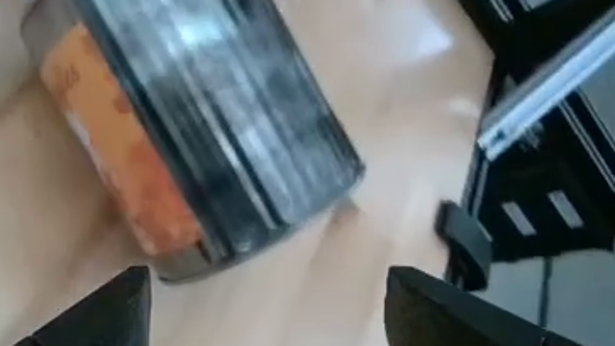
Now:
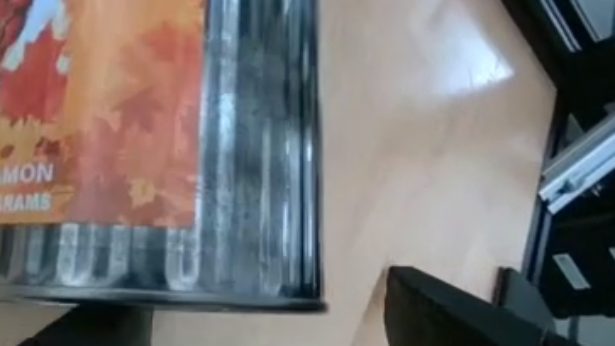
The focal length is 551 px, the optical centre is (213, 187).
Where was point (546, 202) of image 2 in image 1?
[483, 150]
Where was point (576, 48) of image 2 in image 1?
[509, 18]
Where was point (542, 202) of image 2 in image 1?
[480, 150]
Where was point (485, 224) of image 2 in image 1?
[427, 168]
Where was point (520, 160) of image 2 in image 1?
[460, 116]
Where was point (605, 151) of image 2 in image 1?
[533, 103]
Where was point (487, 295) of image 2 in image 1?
[429, 226]
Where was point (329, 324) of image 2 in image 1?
[294, 241]
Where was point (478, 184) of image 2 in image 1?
[421, 134]
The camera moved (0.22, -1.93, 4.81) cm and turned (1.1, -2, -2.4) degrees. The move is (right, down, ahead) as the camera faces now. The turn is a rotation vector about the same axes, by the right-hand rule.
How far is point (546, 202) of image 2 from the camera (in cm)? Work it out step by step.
Match in image 1: (483, 150)
Lens distortion: small
With the camera's turn undone = (483, 150) rotated by (-1.1, 2, 2.4) degrees = (508, 172)
Disparity in x = 508 - 546 = -38 px
Pixels from centre = 508 - 213 = 295 px
Depth = (focal length * move right - pixels from centre * move ahead) / disparity = (551 * 0.22 - 295 * 4.81) / (-38) = (121.22 - 1418.95) / (-38) = -1297.73 / (-38) = 34.2 cm
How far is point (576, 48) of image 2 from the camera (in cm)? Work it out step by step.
Match in image 1: (509, 18)
Lens distortion: small
With the camera's turn undone = (509, 18) rotated by (-1.1, 2, 2.4) degrees = (539, 39)
Disparity in x = 539 - 576 = -37 px
Pixels from centre = 539 - 213 = 326 px
Depth = (focal length * move right - pixels from centre * move ahead) / disparity = (551 * 0.22 - 326 * 4.81) / (-37) = (121.22 - 1568.06) / (-37) = -1446.84 / (-37) = 39.1 cm
